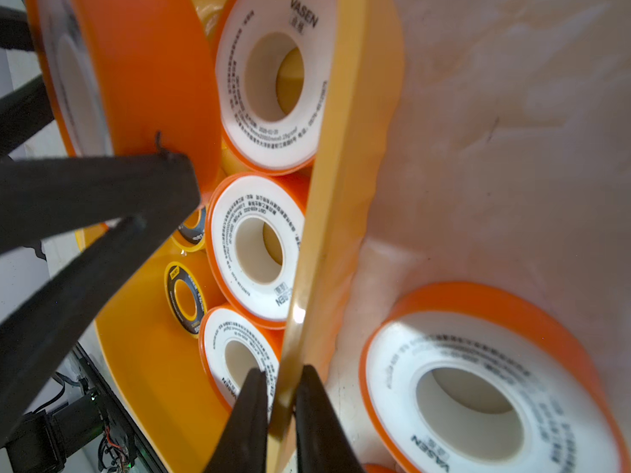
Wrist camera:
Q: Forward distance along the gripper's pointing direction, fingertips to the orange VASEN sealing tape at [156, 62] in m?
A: 0.013
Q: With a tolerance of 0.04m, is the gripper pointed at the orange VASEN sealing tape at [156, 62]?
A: No.
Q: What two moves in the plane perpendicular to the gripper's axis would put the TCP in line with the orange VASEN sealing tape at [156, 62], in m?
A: 0.030 left, then 0.089 up
